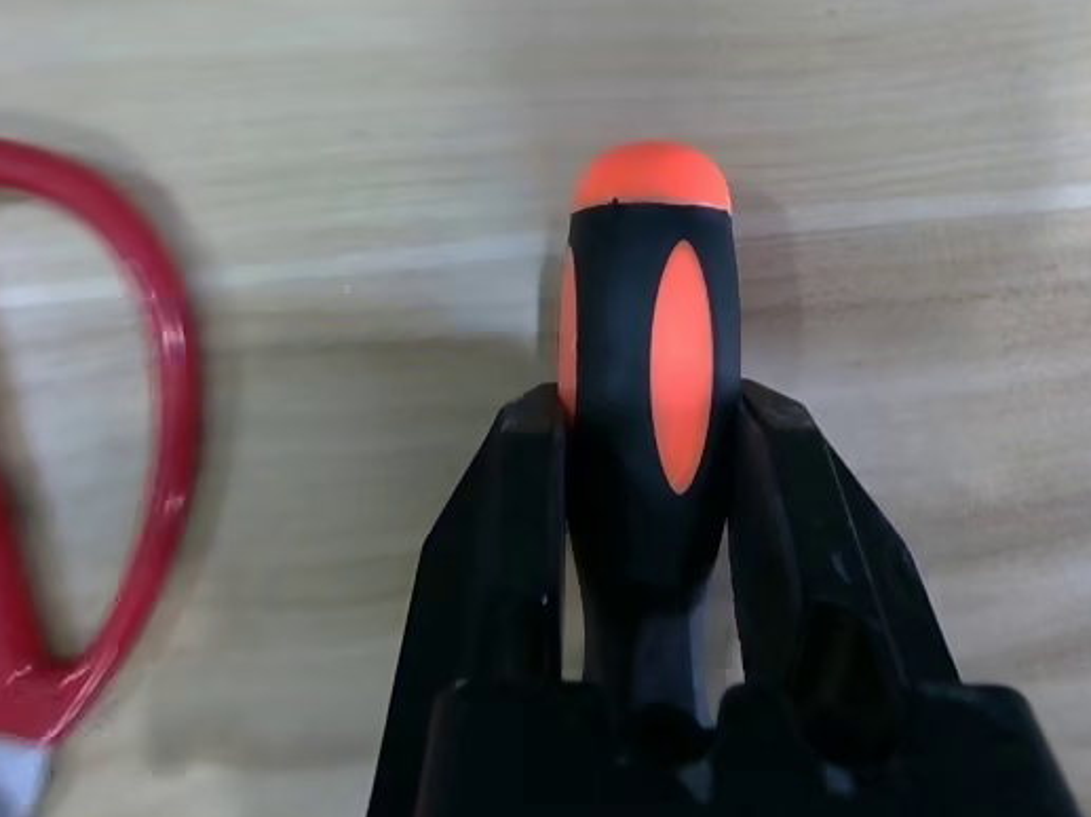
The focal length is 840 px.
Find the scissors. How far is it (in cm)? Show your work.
Location: (26, 693)
Edges: (59, 157), (59, 742)
Span in pixels = 742 − 157 = 585 px
True span ≈ 8.4 cm
Distance from the camera = focal length × true span ÷ span in pixels = 840 × 8.4 ÷ 585 = 12.1 cm
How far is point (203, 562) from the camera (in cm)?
12.2
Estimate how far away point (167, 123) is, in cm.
12.8
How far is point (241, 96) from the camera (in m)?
0.130
